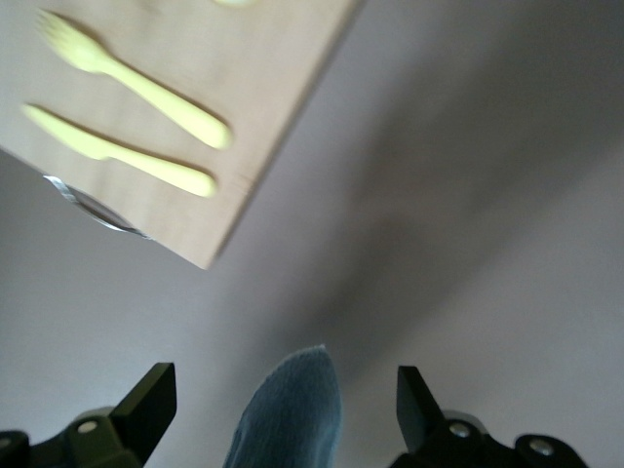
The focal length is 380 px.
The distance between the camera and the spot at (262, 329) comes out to 40.6 centimeters.
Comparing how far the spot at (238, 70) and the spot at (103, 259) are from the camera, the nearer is the spot at (238, 70).
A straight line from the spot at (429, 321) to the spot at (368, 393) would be 12.6 centimeters long.
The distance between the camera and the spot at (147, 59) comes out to 27.7 centimeters.
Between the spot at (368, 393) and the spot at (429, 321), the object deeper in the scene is the spot at (368, 393).
